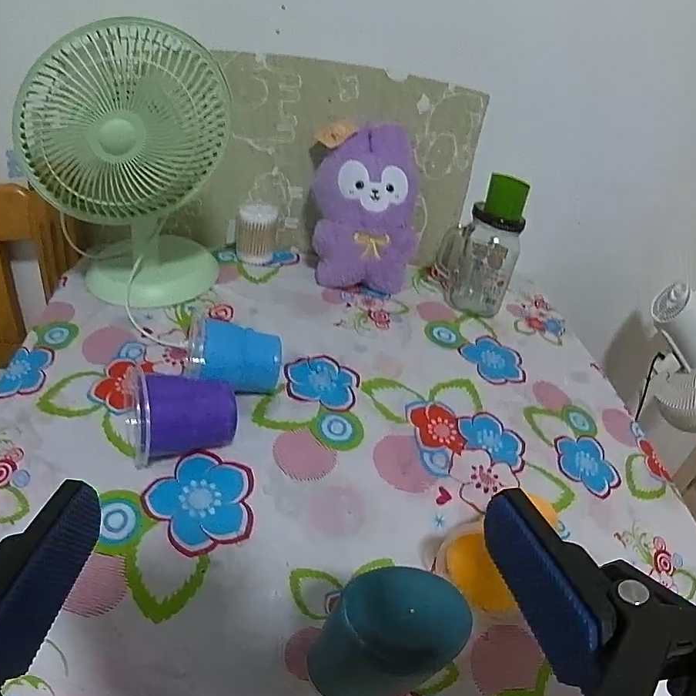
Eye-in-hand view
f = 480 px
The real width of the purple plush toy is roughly 125 mm.
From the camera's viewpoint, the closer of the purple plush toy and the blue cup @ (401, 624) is the blue cup.
